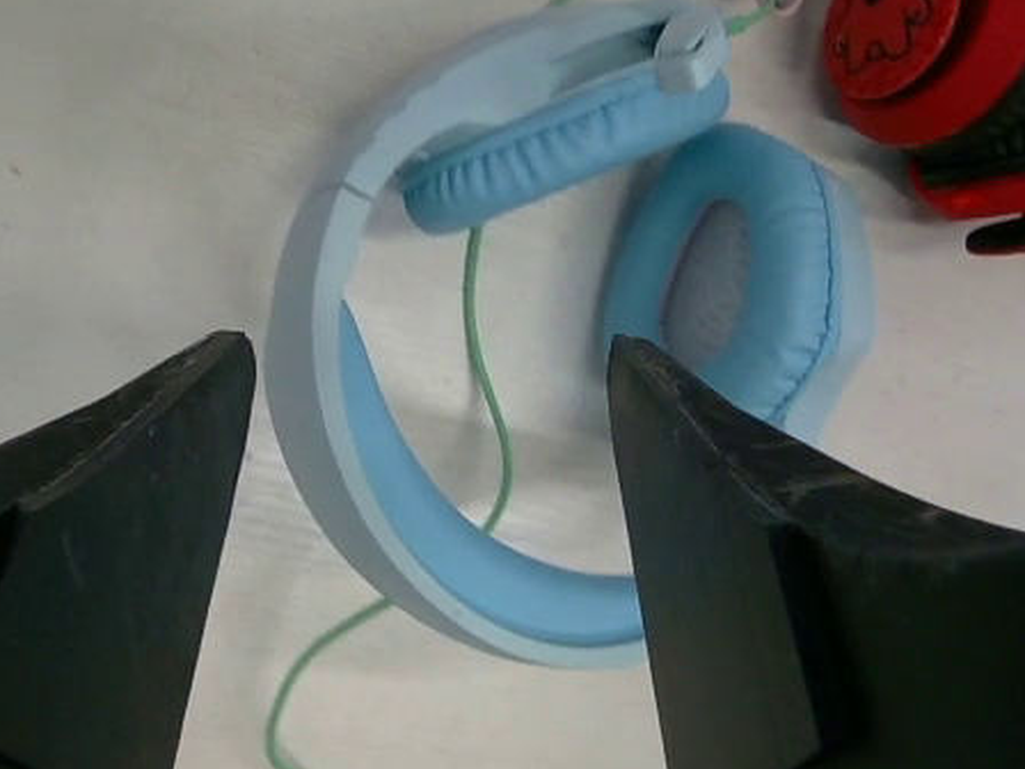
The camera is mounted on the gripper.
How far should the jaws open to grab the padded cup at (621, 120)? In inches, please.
The padded cup at (621, 120) has a width of 0.9 inches.
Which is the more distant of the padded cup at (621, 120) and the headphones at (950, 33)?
Of the padded cup at (621, 120) and the headphones at (950, 33), the one with the larger depth is the headphones.
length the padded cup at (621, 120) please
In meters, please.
The physical length of the padded cup at (621, 120) comes to roughly 0.101 meters.
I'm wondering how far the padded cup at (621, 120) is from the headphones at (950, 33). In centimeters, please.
Straight-line distance, the headphones at (950, 33) to the padded cup at (621, 120): 14.4 centimeters.
